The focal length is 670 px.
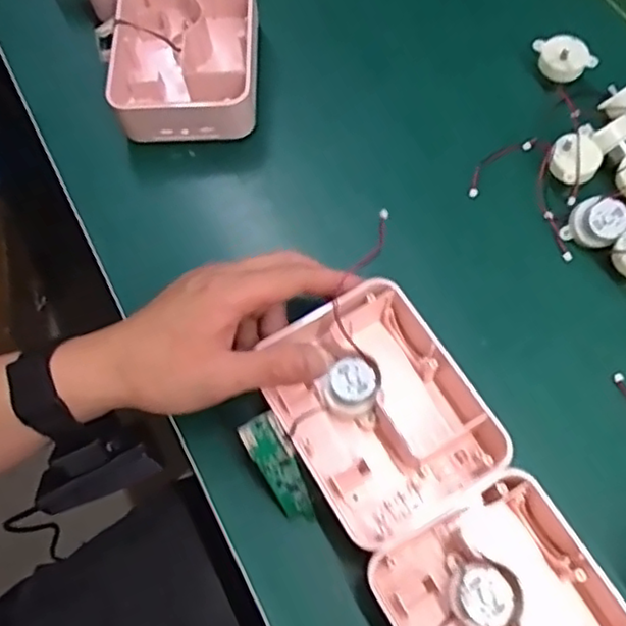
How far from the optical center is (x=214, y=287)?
0.366 m

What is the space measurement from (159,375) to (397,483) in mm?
146

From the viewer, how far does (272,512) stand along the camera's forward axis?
37.9cm

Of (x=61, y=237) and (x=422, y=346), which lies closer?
(x=422, y=346)

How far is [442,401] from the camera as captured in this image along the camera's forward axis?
0.402 meters

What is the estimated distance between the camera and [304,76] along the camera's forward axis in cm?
53.7

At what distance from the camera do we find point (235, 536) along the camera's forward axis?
0.379 metres

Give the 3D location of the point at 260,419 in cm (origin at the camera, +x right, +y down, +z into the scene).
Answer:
(-2.8, 5.7, 35.8)

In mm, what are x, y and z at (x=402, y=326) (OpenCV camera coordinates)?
(55, 8, 410)

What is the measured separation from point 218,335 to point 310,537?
0.126 m

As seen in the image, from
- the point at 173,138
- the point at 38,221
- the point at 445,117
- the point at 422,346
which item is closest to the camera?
the point at 422,346

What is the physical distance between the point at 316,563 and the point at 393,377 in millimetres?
114

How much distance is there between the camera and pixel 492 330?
433mm

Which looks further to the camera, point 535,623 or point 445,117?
point 445,117

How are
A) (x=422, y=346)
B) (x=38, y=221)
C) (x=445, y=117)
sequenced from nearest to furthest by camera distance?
(x=422, y=346), (x=445, y=117), (x=38, y=221)

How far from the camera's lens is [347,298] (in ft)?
1.261

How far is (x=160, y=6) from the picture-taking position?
1.661 feet

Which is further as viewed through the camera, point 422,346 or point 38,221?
point 38,221

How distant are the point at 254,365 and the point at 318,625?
0.150 meters

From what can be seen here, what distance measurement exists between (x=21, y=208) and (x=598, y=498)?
115.7 centimetres

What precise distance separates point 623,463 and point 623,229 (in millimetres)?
142

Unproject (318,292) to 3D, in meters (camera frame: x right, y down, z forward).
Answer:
(0.003, -0.012, 0.379)

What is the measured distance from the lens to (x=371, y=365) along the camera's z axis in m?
0.372
